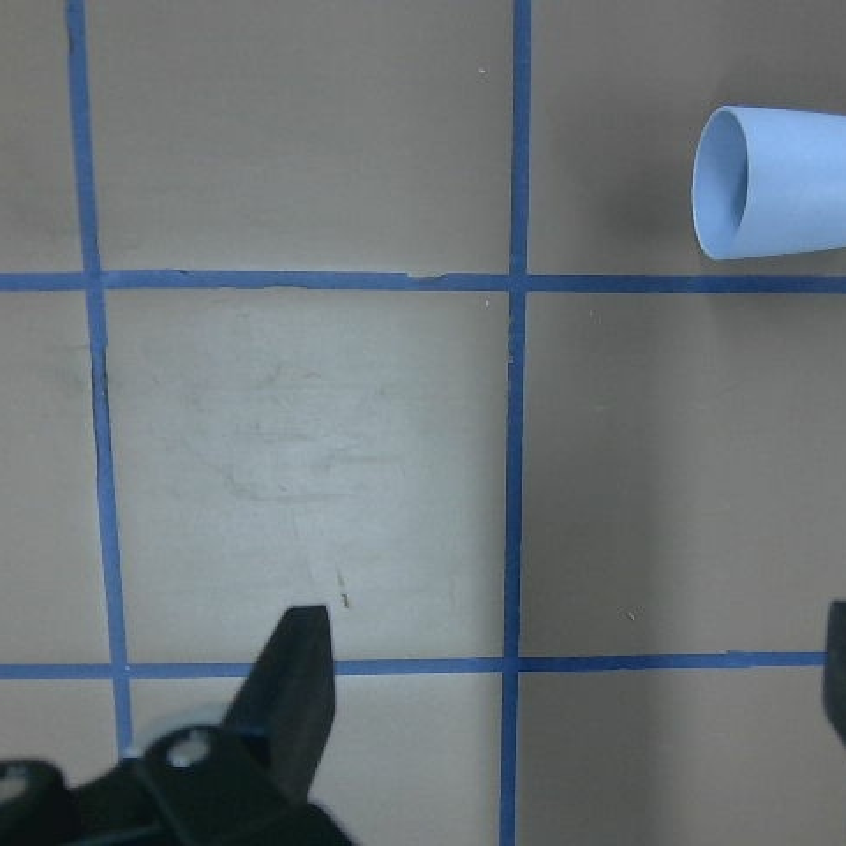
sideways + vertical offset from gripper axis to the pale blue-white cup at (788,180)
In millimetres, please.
Right: 114 millimetres and up: 103 millimetres.
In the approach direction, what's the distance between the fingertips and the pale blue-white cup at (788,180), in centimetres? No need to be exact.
Approximately 27 centimetres.
